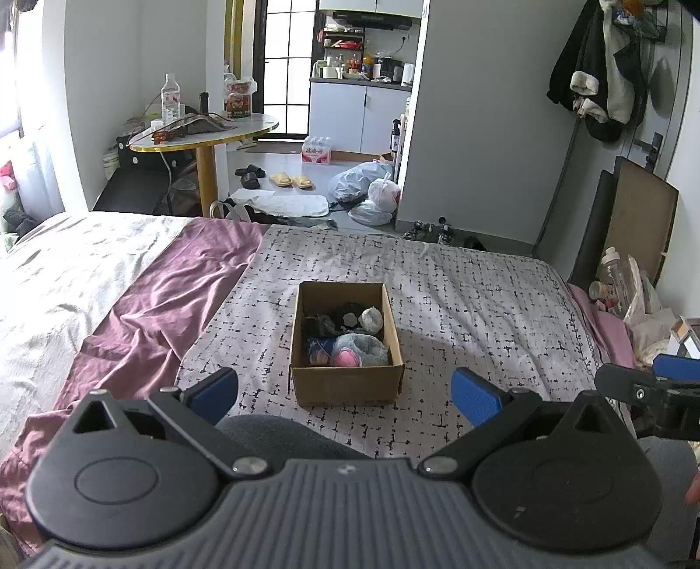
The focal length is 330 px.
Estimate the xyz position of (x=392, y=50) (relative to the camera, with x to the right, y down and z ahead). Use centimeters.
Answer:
(42.8, -223.5, 238.2)

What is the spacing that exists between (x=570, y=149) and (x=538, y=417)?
192.3cm

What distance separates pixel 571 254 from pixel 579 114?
2.355ft

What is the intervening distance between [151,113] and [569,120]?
2253mm

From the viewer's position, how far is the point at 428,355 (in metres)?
0.570

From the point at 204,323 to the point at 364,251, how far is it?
0.431 meters

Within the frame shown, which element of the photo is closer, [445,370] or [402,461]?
[402,461]

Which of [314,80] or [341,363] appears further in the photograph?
[314,80]

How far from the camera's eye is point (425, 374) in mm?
535

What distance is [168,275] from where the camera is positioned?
70.1cm

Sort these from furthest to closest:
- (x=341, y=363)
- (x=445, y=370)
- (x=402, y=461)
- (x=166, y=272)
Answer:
(x=166, y=272), (x=445, y=370), (x=341, y=363), (x=402, y=461)

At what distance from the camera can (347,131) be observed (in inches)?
102.65

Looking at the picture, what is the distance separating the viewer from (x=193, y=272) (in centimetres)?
71.9

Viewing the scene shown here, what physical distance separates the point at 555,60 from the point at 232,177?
7.700 feet

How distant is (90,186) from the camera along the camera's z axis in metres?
1.199

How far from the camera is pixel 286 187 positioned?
2.222 metres

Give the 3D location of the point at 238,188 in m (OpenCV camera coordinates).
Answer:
(-0.775, -0.755, 2.185)

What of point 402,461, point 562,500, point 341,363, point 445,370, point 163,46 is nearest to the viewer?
point 562,500

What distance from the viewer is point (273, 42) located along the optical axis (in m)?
2.471

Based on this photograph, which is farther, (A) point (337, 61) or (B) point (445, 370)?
(A) point (337, 61)

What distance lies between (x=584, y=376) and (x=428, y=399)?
0.358 m

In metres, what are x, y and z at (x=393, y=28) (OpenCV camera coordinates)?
(0.433, -2.387, 2.195)

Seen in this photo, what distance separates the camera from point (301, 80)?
272.7 centimetres
